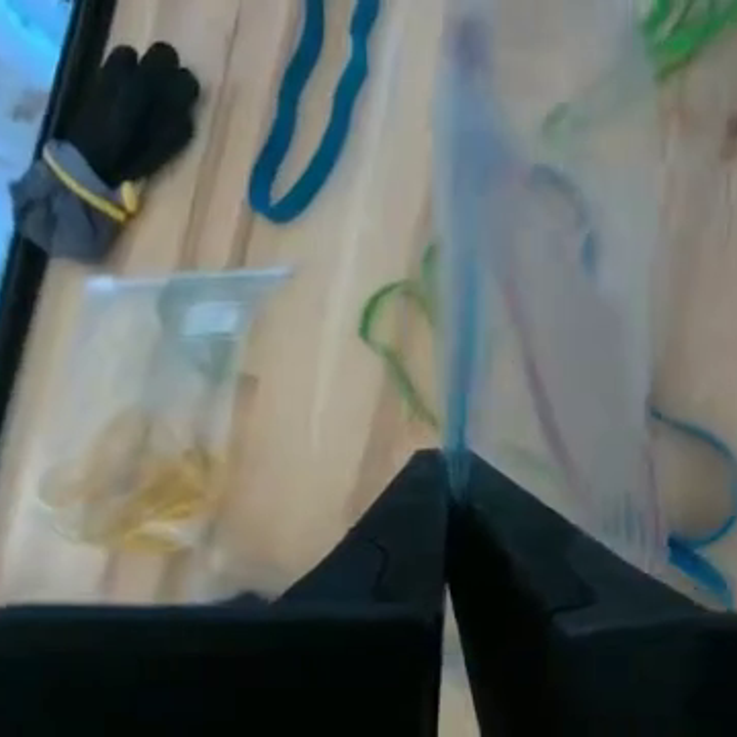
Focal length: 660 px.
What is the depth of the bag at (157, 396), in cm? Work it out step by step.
Actual size: about 16.4 cm
Edges: (119, 547), (188, 275)
Apparent size = sqrt((188 - 119)^2 + (547 - 275)^2) = 281 px
Distance from the camera = focal length * actual size / apparent size = 660 * 16.4 / 281 = 38.5 cm
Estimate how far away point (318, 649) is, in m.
0.04
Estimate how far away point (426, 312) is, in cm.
29.9
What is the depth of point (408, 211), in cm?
31.5
